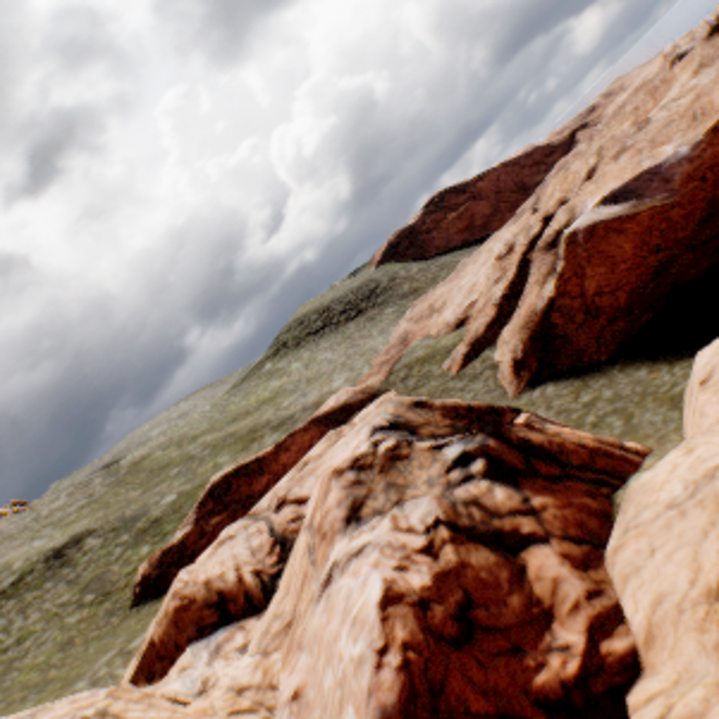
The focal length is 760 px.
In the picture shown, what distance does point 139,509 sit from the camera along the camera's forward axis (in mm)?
52968

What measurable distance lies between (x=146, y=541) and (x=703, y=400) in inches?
1365

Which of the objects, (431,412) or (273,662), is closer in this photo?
(273,662)

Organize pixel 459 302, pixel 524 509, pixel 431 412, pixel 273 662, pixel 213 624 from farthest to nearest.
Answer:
pixel 459 302 → pixel 213 624 → pixel 431 412 → pixel 273 662 → pixel 524 509

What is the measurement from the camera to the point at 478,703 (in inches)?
668

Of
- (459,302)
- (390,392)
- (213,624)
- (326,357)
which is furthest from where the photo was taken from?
(326,357)

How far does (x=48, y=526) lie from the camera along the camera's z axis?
6129 centimetres

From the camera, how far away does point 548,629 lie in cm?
1844

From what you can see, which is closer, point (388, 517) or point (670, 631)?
point (670, 631)

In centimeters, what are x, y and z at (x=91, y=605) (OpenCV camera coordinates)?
(-1473, 1304, 4327)

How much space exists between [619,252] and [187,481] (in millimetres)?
33153

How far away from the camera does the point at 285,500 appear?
35.4m

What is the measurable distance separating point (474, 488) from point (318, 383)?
1496 inches

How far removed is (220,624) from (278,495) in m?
7.70

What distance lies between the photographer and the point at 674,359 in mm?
31763

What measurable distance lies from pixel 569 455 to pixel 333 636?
912 centimetres

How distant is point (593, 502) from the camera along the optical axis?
22.3 metres

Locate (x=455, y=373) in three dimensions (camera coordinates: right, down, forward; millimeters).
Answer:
(5175, 518, 44323)

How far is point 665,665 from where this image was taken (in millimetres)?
16712

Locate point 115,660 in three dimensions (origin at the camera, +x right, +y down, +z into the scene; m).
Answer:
(-10.68, 12.68, 34.84)

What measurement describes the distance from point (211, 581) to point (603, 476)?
1505 cm

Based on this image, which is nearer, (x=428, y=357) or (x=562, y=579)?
(x=562, y=579)

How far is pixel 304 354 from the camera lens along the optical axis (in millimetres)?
71816
